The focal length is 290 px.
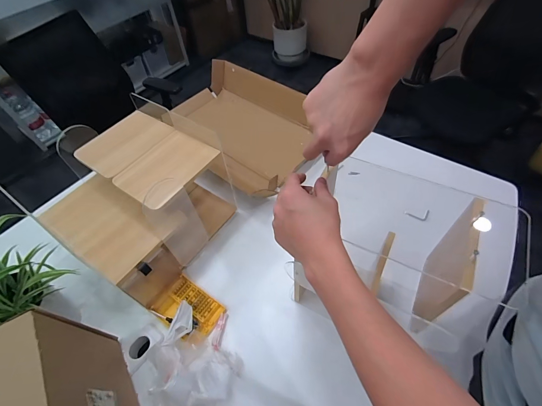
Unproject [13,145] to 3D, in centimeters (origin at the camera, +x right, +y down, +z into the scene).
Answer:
(-181.6, -40.3, 202.1)

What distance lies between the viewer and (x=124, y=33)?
2.295m

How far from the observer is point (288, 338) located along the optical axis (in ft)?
2.182

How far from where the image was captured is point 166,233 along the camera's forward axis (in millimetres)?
636

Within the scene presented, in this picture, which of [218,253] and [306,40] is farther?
[306,40]

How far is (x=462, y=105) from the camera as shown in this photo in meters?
1.613

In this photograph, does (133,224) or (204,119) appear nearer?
(133,224)

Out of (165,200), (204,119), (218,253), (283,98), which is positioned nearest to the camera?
(165,200)

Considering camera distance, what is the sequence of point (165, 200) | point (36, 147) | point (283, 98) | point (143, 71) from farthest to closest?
point (143, 71), point (36, 147), point (283, 98), point (165, 200)

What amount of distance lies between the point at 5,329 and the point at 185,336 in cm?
31.5

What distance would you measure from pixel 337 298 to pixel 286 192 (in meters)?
0.147

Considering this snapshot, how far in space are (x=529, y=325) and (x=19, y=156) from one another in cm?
274.8

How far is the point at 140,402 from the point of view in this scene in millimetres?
584

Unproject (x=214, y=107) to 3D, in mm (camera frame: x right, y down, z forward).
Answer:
(-235, -396, 1188)

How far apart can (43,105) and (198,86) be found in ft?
4.119

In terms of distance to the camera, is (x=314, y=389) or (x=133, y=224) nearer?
(x=314, y=389)

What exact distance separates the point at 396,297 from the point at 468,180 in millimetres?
440

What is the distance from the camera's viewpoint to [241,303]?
2.332 ft

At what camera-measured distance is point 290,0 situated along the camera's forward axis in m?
2.236

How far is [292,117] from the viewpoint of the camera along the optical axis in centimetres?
107.0

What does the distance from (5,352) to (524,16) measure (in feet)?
6.859

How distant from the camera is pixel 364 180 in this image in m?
0.899

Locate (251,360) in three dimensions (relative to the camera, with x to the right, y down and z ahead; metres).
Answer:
(-0.042, 0.342, 0.623)
